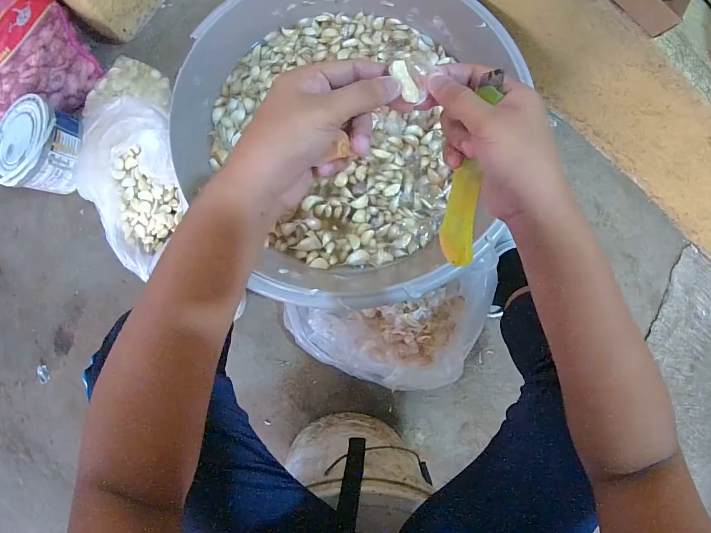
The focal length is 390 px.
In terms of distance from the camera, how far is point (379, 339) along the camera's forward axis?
611mm

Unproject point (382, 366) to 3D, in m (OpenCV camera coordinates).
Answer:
(0.041, 0.156, 0.589)

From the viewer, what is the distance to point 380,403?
2.477ft

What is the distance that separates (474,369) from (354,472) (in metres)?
0.413

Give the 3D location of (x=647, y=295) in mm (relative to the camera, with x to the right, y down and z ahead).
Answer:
(760, 66, 799)

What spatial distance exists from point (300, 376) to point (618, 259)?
0.791m

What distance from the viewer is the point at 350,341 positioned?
2.058 ft

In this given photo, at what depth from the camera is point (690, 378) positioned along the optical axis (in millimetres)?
793

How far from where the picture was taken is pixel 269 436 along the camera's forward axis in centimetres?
73.4

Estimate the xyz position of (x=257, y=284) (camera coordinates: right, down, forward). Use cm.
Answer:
(-13.4, 2.3, 51.9)

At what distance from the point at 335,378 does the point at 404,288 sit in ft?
1.006

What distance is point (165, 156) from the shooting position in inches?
23.17

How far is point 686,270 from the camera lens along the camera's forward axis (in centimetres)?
81.0

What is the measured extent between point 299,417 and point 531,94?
0.714 metres

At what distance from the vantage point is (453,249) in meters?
0.286

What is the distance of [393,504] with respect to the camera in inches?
16.34
